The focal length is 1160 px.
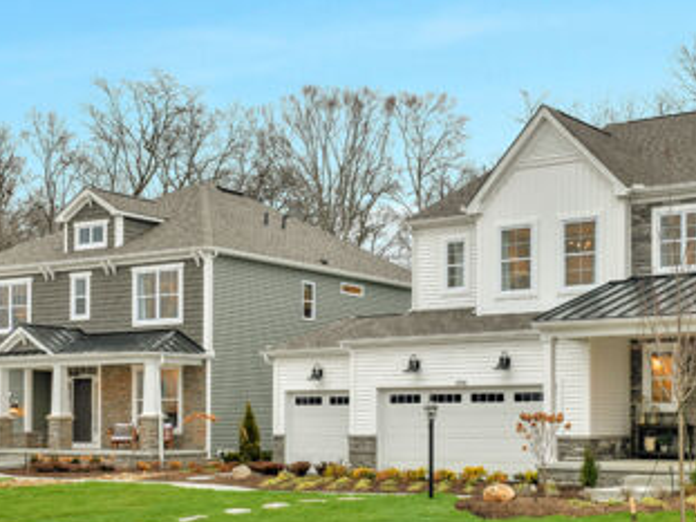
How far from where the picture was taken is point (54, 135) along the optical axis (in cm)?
5896

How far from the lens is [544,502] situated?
58.7ft

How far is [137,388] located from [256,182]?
2340cm

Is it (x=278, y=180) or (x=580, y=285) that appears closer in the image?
(x=580, y=285)

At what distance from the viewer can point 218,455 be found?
33.0m

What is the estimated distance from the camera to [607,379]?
77.5ft

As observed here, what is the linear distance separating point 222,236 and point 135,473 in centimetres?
821

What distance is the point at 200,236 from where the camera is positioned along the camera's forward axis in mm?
34406

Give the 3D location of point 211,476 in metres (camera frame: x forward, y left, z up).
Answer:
(28.18, 3.28, -5.19)

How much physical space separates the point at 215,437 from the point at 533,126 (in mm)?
13433

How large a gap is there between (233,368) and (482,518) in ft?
59.4

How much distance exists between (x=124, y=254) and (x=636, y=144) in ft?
53.3

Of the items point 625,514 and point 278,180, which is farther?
point 278,180

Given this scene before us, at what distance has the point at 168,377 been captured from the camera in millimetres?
34163

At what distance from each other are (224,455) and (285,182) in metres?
27.0

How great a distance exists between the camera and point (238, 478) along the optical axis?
2664 centimetres

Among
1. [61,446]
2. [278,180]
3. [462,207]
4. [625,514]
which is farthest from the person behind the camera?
[278,180]

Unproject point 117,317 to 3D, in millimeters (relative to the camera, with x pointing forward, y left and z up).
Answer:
(36208, 7002, -1729)

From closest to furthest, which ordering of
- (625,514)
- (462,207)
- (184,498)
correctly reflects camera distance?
(625,514)
(184,498)
(462,207)

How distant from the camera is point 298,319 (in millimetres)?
36790

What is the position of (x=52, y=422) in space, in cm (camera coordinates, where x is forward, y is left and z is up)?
(3425, 849, -467)

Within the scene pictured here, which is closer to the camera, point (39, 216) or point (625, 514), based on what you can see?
point (625, 514)

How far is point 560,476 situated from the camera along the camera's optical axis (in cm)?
2239
